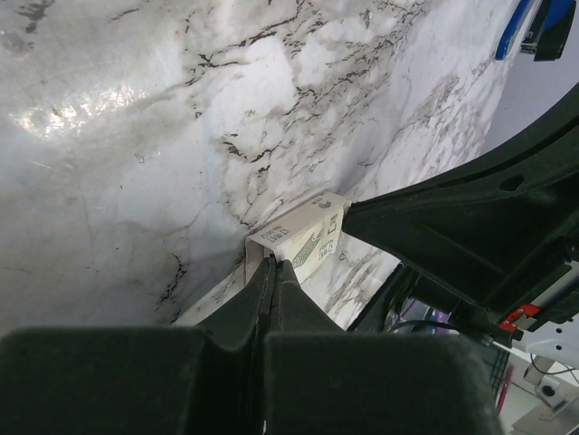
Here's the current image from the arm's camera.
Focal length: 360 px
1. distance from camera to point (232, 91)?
11.0 centimeters
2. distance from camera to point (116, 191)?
9.2 centimeters
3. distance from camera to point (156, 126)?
9.4 centimeters
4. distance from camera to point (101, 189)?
8.9 centimeters
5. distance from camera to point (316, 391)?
3.0 centimeters
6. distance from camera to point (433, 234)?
17.5 centimeters
